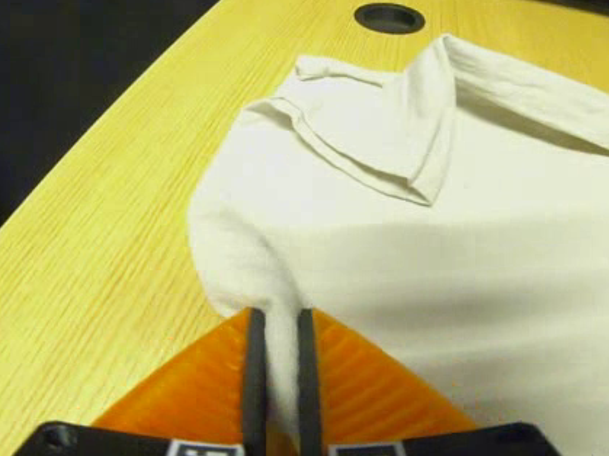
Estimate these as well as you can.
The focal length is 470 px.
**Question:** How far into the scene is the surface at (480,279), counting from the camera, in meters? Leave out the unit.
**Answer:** 0.189

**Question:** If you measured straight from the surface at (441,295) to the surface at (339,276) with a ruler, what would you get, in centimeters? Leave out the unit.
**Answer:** 4.3

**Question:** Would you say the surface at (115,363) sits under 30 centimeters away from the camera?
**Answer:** Yes.

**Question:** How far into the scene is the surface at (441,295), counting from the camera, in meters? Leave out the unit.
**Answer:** 0.188

